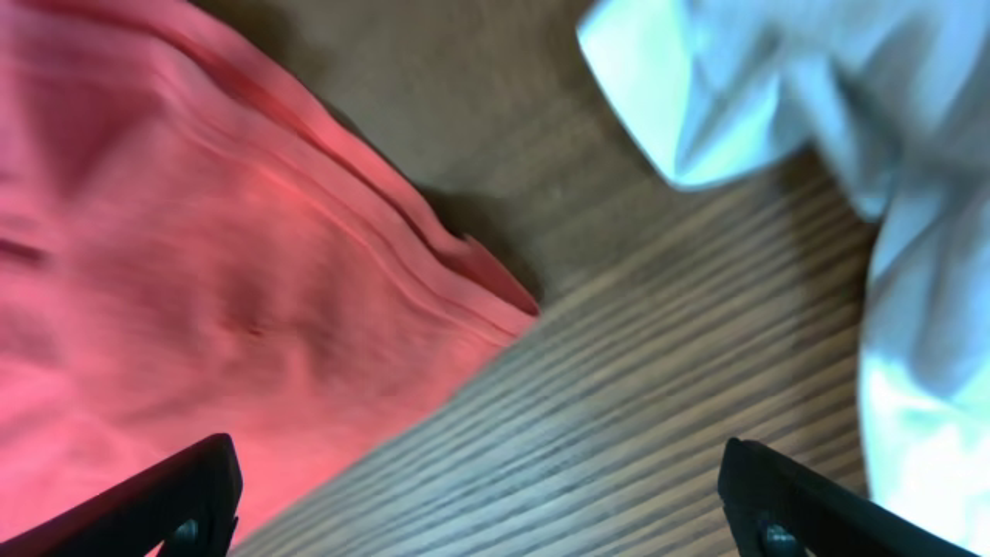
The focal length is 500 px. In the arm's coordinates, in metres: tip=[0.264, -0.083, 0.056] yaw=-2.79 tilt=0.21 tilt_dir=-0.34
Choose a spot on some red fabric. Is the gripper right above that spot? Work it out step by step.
Red fabric: at (249, 299)
Going straight down, the gripper lands at: (524, 329)
Gap right in the picture ≈ -0.093 m
Gap up in the picture ≈ 0.004 m
Picture right, in the arm's axes = (cos(yaw), sin(yaw)) = (cos(-2.79), sin(-2.79)) = (-0.939, -0.344)
Picture up, in the arm's axes = (-sin(yaw), cos(yaw)) = (0.344, -0.939)
Move = gap right * picture right + gap up * picture up = -0.093 * (-0.939, -0.344) + 0.004 * (0.344, -0.939) = (0.089, 0.028) m
New position = tip + move = (0.264, -0.083) + (0.089, 0.028) = (0.353, -0.055) m
Length of the move = sqrt(0.089^2 + 0.028^2) = 0.093 m
Lined up (within 0.02 m)? 0.093 >= 0.02, so no
